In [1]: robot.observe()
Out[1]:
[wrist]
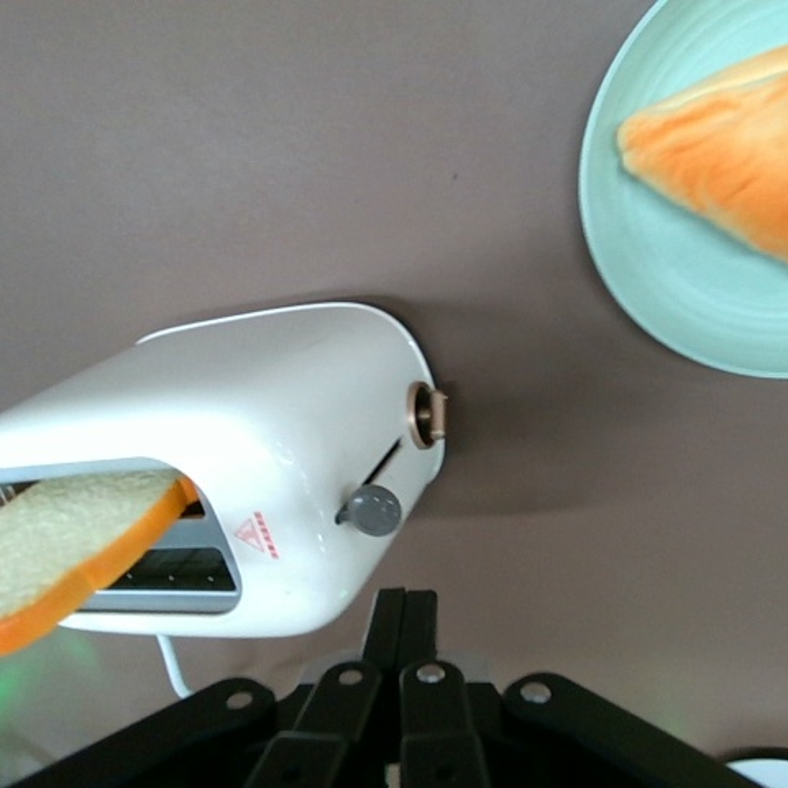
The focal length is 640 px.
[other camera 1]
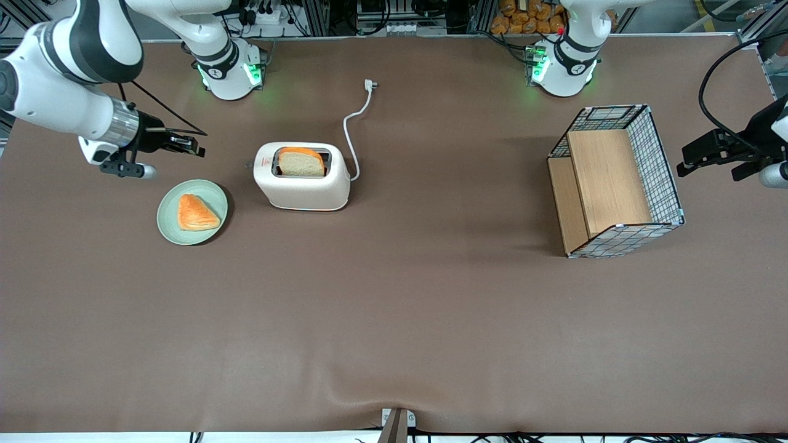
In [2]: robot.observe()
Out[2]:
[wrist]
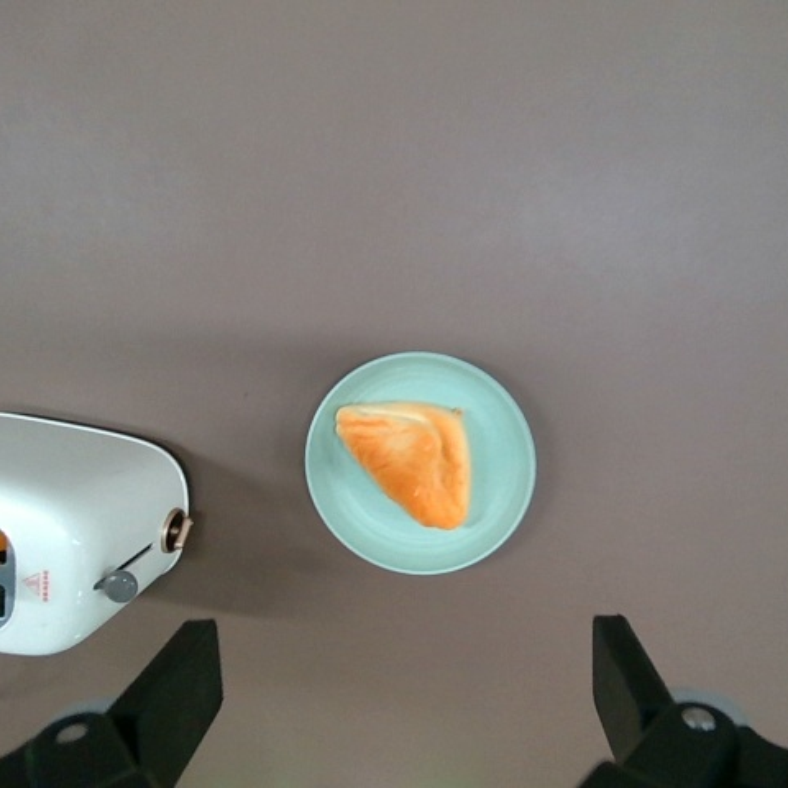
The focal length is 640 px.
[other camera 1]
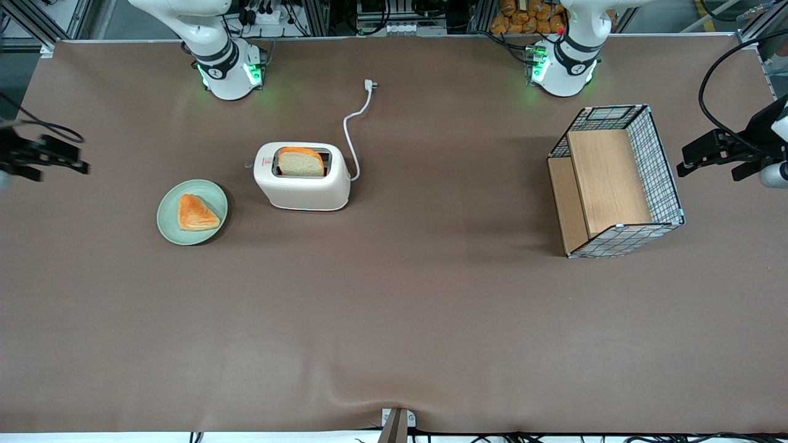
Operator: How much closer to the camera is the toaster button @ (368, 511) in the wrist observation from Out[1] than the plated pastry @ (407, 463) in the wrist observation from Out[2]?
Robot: 10.0in
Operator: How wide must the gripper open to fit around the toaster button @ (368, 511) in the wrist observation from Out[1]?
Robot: 0.9in
